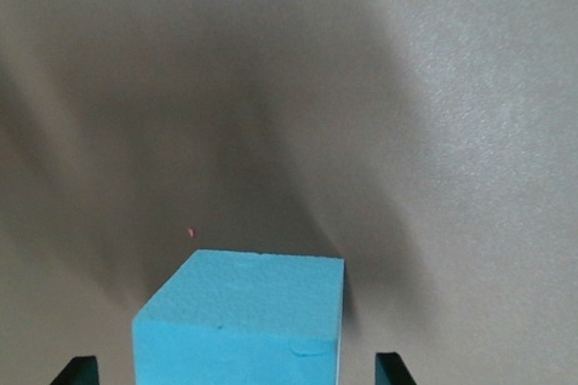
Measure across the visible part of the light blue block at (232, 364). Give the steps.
Actual span ≈ 5.5 cm
Edge pixels: (136, 364), (337, 364)
Span in the image = 337 - 136 = 201 px
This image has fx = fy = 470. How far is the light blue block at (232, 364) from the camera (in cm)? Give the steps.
Distance = focal length · actual span / span in the image = 470 · 5.5 / 201 = 12.9 cm
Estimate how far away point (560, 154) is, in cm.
15.3
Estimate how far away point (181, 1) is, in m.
0.16
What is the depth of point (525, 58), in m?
0.15
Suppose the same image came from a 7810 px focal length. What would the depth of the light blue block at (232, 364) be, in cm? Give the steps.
Distance = focal length · actual span / span in the image = 7810 · 5.5 / 201 = 213.7 cm
